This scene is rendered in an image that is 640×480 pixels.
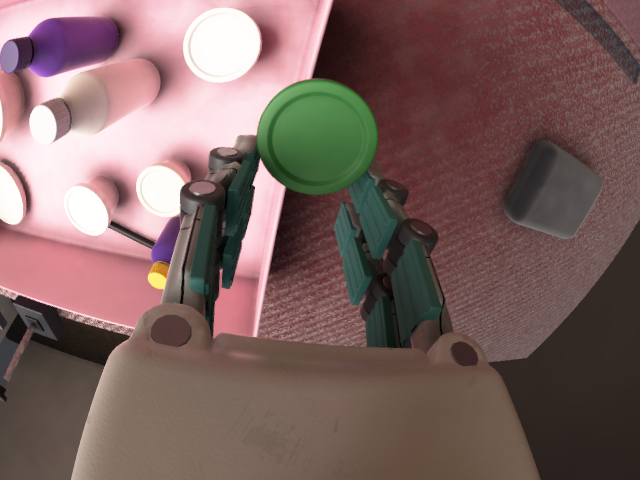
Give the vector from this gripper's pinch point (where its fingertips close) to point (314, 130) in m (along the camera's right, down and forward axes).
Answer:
(0.007, -0.030, -0.022)

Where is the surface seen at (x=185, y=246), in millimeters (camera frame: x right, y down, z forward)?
(-35, 2, 73)

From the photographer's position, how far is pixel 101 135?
0.286m

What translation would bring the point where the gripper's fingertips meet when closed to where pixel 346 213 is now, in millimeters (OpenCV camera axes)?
(23, 4, 13)

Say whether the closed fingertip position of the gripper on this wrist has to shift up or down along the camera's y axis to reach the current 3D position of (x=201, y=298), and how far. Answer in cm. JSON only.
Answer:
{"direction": "down", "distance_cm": 3.1}

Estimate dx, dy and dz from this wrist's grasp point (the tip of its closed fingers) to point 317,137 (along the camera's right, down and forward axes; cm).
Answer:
(0.8, -2.7, -2.0)

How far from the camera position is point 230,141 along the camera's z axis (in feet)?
1.030

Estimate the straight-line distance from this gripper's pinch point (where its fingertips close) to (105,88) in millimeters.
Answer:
185

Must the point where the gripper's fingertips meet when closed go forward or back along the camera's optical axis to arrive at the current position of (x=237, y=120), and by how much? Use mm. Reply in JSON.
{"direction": "forward", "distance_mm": 153}

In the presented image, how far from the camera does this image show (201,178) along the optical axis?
13.29 inches

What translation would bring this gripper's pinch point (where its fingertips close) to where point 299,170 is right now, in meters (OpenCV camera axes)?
(0.000, -0.014, -0.011)

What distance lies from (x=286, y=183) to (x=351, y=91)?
5.1 centimetres

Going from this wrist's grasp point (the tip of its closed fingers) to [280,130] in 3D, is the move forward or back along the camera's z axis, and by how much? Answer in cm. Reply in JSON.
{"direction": "back", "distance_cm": 2.3}

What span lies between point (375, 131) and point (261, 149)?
0.051 m

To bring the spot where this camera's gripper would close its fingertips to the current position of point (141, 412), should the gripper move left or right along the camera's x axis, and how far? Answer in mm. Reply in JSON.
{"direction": "left", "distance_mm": 17}

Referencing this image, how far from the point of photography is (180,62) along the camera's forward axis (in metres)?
0.253

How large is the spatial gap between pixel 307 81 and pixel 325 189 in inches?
2.01

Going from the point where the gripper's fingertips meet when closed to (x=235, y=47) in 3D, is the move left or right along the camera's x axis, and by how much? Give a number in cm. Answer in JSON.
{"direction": "left", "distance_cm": 6.4}

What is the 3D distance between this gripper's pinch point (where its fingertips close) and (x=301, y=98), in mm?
52

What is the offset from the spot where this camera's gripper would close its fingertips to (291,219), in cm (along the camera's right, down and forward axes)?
(-2.8, -0.9, 24.1)
